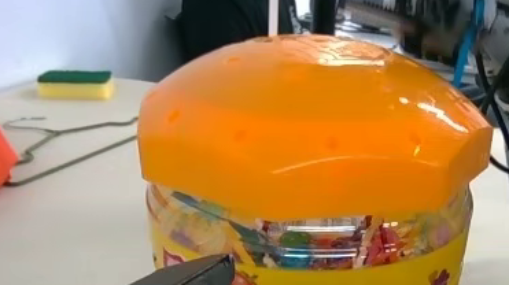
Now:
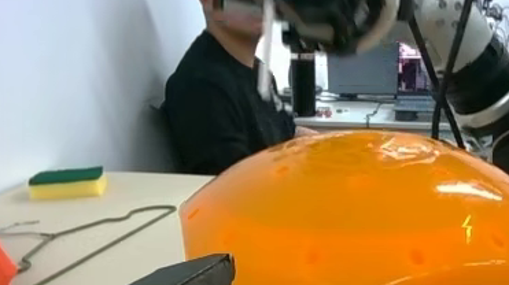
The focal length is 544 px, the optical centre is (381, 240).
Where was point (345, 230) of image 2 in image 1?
[274, 114]
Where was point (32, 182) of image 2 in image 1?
[40, 80]
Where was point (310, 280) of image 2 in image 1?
[237, 154]
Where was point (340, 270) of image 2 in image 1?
[264, 148]
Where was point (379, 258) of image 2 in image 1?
[300, 141]
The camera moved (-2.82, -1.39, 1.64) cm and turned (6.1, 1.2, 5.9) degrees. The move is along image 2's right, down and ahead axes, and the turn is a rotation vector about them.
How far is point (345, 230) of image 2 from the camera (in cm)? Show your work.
Match in image 1: (274, 114)
Lens distortion: small
Corrected for the turn = (274, 114) rotated by (-6.1, -1.2, -5.9) degrees = (255, 185)
Shift in x = 255 - 345 = -90 px
Pixels from centre = 255 - 381 = -126 px
Depth = (focal length * move right - pixels from centre * move ahead) / shift = (544 * (-2.82) - (-126) * 1.64) / (-90) = (-1534.08 - (-206.64)) / (-90) = -1327.44 / (-90) = 14.7 cm
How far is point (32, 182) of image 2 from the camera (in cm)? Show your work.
Match in image 1: (40, 80)
Lens distortion: too large to triangulate
Depth by eye ~ 82.2 cm
